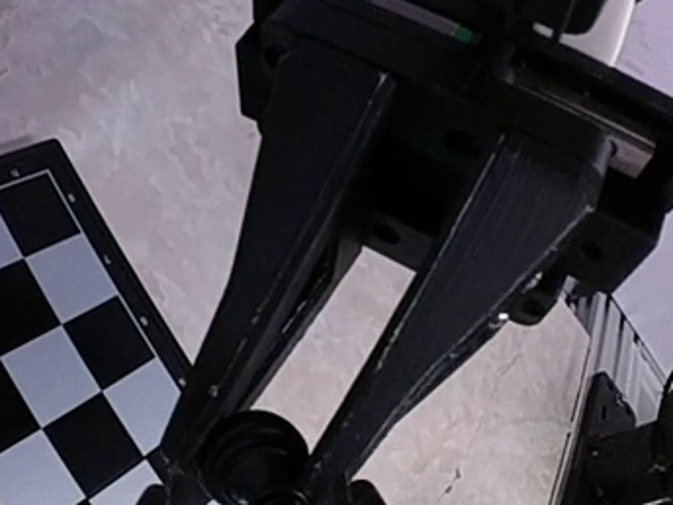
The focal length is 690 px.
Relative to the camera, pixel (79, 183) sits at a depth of 11.7 in.
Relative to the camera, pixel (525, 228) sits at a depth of 4.3 in.
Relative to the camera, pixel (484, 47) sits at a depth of 4.9 in.
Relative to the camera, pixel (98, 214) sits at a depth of 11.7 in.
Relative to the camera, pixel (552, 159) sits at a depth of 4.5 in.
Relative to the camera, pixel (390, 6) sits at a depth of 5.0 in.
